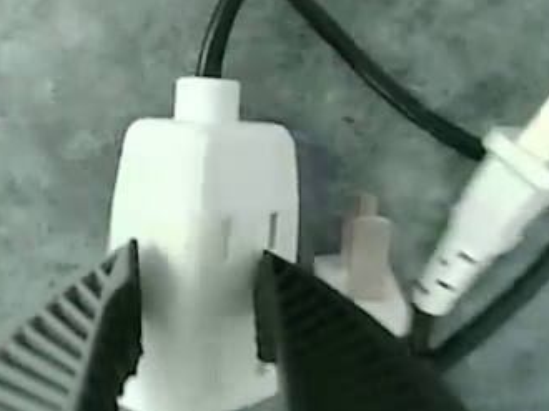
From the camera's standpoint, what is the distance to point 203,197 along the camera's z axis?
0.113m

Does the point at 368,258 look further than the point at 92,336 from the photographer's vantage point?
Yes

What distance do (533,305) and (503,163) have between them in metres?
0.036

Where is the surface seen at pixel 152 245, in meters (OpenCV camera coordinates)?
(-0.019, 0.006, 0.118)

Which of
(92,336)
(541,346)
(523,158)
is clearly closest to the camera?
(92,336)

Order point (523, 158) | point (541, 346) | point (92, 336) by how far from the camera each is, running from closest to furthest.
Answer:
point (92, 336)
point (523, 158)
point (541, 346)

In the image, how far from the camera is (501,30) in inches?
5.59

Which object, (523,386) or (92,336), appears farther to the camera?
(523,386)

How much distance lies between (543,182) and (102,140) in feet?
0.247

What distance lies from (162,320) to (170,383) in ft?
0.033

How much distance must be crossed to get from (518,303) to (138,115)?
78mm

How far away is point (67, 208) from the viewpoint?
133 mm

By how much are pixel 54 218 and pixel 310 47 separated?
56 mm

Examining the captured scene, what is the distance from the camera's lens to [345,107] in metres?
0.139

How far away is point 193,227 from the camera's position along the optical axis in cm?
11.3

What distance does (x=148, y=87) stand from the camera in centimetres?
13.1

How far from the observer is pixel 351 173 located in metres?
0.141

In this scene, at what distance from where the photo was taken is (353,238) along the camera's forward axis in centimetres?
13.9

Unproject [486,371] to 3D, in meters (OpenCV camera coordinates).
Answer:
(0.041, 0.032, 0.153)

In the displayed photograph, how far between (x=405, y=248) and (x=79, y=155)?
0.206 feet

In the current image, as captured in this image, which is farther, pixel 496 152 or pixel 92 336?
pixel 496 152

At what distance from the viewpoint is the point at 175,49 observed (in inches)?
5.13

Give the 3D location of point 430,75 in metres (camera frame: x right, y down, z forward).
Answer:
(0.029, -0.024, 0.141)
